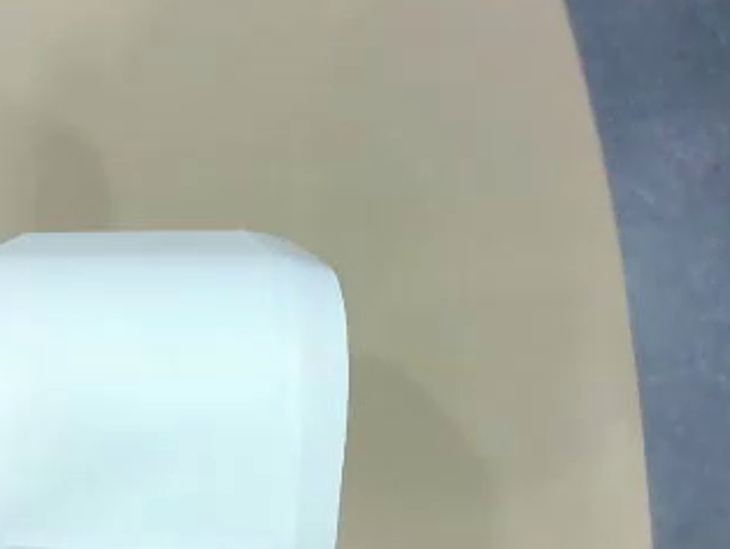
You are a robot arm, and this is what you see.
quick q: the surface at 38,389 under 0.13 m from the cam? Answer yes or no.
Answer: Yes.
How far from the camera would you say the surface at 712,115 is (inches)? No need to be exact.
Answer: It's roughly 43 in from the lens.
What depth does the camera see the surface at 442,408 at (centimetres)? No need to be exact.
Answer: Roughly 22 cm.
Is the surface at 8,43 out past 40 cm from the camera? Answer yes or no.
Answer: No.
